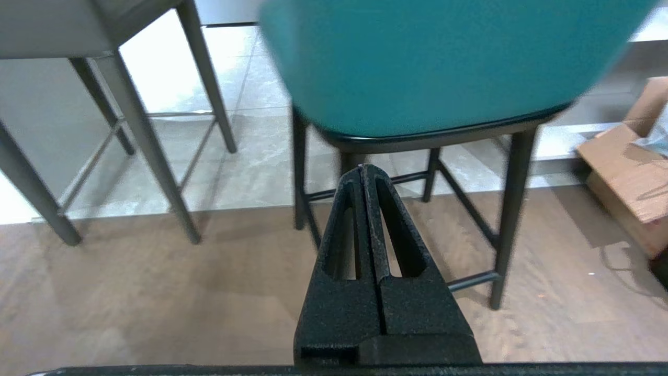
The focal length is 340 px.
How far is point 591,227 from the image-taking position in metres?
0.94

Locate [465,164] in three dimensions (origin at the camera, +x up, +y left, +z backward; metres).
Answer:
(0.081, -0.451, -1.151)

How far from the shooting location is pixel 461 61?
28.9cm

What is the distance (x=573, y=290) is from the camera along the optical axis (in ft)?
2.64

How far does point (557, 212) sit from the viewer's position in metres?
0.98

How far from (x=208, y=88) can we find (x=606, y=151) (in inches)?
45.23

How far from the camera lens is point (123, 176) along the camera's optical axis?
3.753 ft

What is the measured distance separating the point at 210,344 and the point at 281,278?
215mm

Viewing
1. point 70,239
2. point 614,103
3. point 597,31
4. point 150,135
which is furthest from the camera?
point 614,103

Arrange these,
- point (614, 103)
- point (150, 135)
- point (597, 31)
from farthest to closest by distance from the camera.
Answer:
point (614, 103) → point (150, 135) → point (597, 31)

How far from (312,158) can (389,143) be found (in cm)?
85.8

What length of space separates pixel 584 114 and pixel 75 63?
163.6 cm

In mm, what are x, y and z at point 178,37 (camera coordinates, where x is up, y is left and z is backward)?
(925, 958, -2069)

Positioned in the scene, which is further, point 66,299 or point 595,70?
point 66,299

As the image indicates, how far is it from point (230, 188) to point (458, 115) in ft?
2.92

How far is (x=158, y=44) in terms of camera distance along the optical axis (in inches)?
79.08

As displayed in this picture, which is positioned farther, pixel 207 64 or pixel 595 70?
pixel 207 64

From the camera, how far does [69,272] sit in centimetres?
87.8

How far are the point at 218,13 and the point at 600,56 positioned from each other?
2348 mm

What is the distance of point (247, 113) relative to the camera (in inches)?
55.93

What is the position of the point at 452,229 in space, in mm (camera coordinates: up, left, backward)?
(-116, -335, -953)

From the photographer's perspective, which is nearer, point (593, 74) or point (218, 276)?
point (593, 74)

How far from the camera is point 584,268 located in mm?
848
